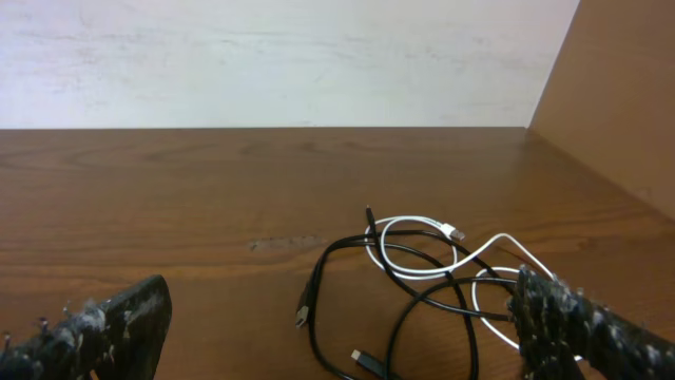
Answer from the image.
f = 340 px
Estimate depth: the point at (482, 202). 46.7 cm
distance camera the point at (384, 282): 32.5 cm
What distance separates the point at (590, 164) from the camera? 60.7 cm
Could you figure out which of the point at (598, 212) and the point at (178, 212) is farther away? the point at (598, 212)
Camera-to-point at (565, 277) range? 35.4 cm
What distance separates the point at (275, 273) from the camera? 32.5 cm
